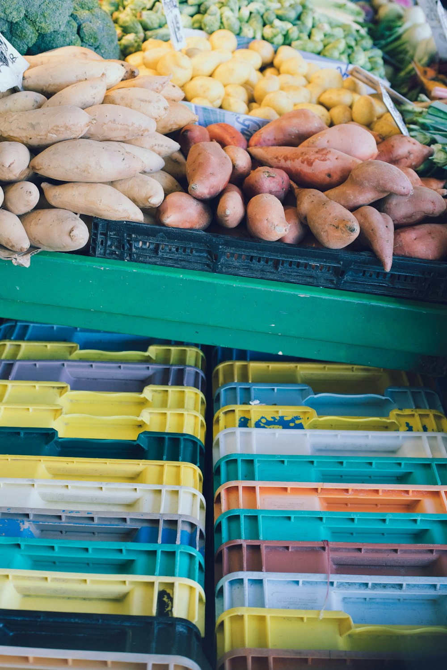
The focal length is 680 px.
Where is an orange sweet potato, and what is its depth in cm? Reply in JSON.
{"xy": [307, 165], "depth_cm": 108.5}
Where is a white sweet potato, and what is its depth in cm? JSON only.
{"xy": [86, 162], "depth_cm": 96.1}
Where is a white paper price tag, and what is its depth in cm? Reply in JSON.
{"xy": [393, 109], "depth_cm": 128.1}
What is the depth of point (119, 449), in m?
0.98
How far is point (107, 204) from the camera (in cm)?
96.7
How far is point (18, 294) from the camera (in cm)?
105.9
